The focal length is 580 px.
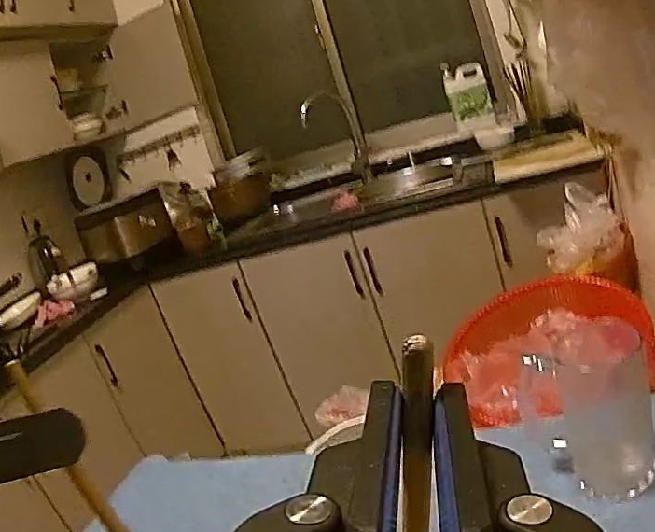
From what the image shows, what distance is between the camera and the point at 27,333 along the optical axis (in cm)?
151.4

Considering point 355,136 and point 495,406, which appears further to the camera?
point 355,136

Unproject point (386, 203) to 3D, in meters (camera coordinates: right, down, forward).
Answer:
(0.161, -0.169, 1.560)

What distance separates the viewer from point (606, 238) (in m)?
1.171

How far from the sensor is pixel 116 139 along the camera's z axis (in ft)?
7.622

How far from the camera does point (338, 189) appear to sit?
6.670 feet

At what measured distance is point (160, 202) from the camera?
6.116 ft

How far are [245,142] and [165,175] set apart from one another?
368mm

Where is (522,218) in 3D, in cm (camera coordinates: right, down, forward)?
(50.8, -12.2, 143.4)

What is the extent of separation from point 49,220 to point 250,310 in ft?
3.299

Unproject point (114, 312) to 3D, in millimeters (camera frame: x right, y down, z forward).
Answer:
(-654, 142, 1667)

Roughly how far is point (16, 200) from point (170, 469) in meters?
1.661

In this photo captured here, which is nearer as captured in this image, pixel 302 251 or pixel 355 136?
pixel 302 251

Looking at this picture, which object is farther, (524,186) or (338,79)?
(338,79)

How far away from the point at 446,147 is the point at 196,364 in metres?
1.136

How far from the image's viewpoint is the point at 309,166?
2.244m

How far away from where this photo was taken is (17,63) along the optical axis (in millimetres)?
1693

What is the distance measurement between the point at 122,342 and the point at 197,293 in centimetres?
29.0

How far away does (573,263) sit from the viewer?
3.942 ft

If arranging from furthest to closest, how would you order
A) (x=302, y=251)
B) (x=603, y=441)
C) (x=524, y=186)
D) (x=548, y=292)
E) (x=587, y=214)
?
1. (x=302, y=251)
2. (x=524, y=186)
3. (x=587, y=214)
4. (x=548, y=292)
5. (x=603, y=441)

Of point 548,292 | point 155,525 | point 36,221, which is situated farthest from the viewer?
point 36,221

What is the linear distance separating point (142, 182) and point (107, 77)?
18.95 inches

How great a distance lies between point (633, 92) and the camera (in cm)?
54.5
